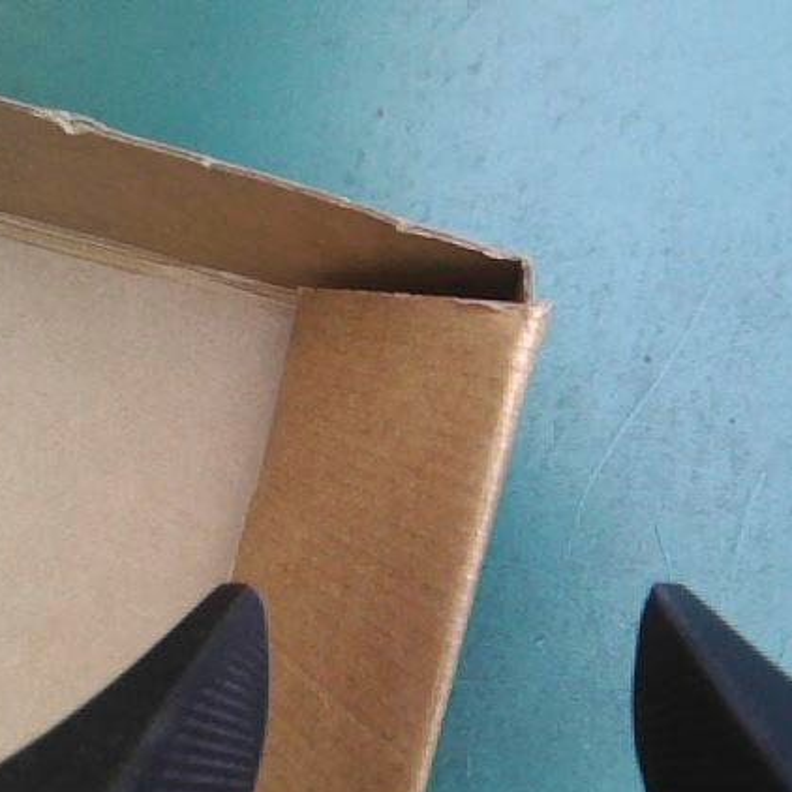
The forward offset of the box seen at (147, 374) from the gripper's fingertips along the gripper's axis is 17 centimeters.
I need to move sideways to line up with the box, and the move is 9 centimeters to the left.
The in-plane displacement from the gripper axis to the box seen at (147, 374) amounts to 9 centimeters to the left and 2 centimeters down.
